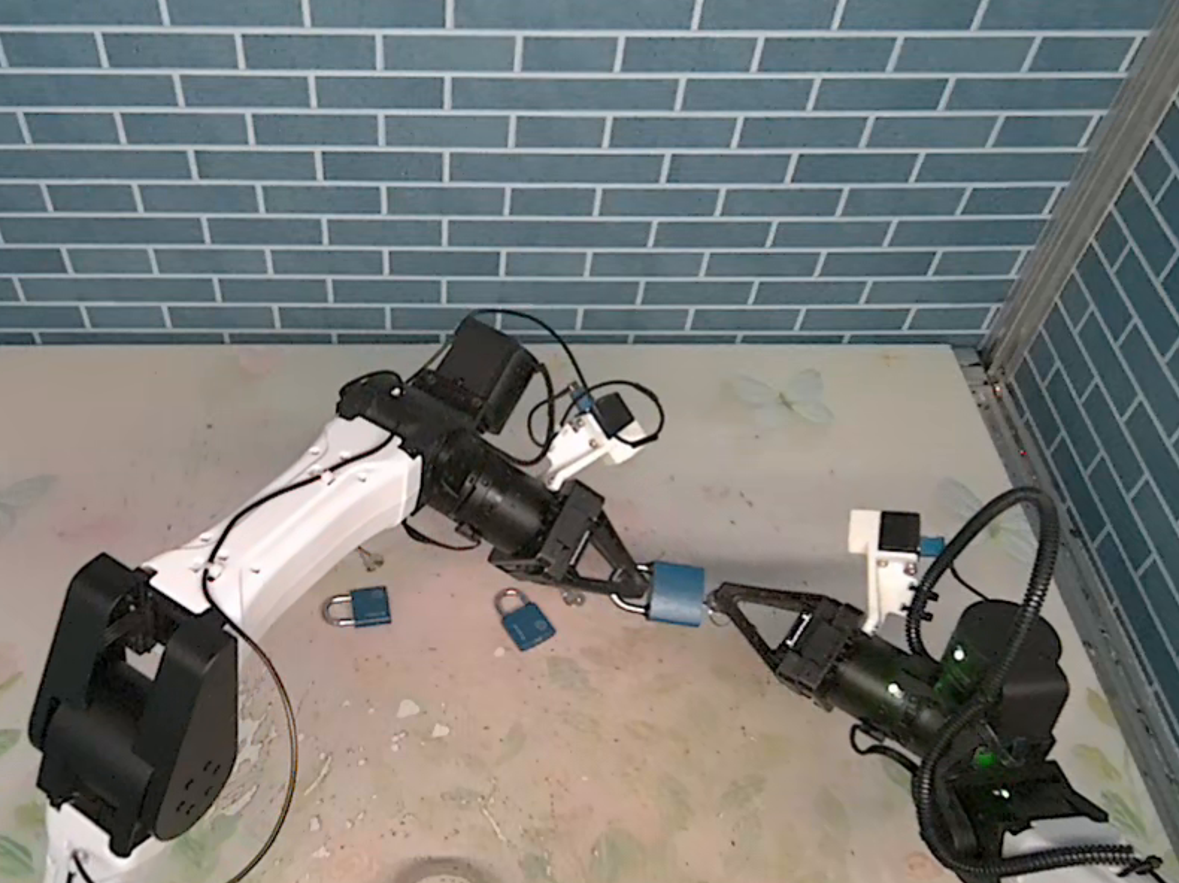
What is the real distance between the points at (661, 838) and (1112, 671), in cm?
48.6
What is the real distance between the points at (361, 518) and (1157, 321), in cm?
81.8
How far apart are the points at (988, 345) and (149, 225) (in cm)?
94.9
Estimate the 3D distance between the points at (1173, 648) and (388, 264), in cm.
83.5
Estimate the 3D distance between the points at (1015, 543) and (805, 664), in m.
0.49
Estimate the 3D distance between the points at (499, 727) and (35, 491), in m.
0.53
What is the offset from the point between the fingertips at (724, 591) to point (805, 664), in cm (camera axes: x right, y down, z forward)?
2.9, 3.7, -9.2
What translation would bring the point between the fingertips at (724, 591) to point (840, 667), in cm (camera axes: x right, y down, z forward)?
5.8, 4.1, -7.7
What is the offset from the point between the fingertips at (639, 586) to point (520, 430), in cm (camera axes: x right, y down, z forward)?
-8.9, -11.5, -1.4
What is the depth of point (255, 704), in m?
0.97
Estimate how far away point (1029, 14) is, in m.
0.97
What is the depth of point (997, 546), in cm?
108.1
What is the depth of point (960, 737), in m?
0.65
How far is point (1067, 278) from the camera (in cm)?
116.1
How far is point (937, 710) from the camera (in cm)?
70.5
